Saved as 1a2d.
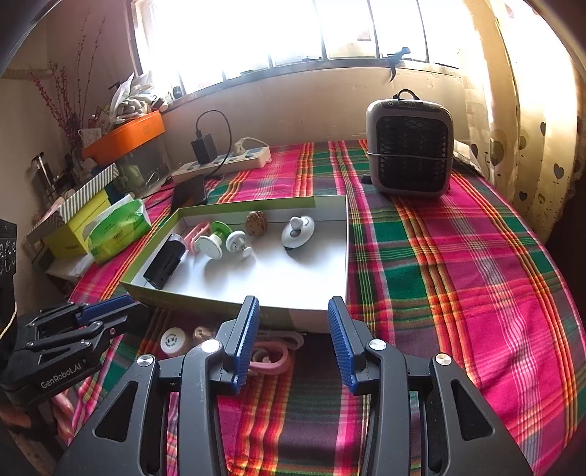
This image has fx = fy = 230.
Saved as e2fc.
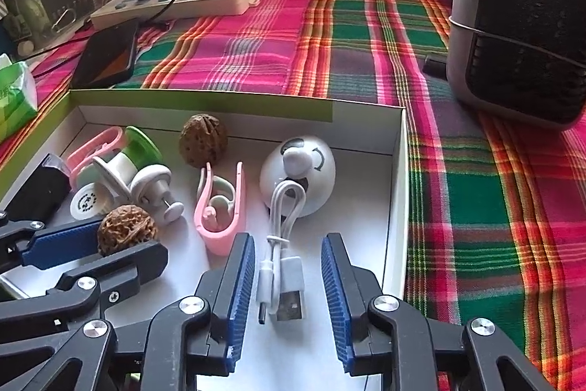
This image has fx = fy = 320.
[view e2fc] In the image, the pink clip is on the left.
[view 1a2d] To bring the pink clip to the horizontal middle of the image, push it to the right.
